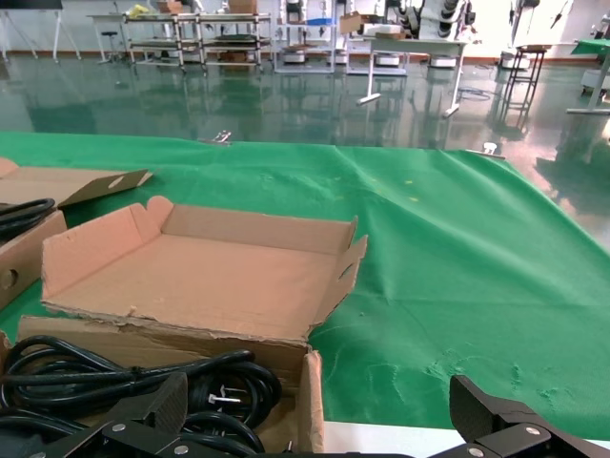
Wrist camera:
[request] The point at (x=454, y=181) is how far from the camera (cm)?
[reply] 57.9cm
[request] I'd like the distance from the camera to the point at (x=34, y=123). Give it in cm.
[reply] 299.0cm
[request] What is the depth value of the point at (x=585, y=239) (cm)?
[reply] 43.7cm
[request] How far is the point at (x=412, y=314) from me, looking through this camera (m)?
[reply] 0.340m
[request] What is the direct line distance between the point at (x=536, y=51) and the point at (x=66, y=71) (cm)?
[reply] 529.3cm
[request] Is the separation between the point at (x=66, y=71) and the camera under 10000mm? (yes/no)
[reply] yes
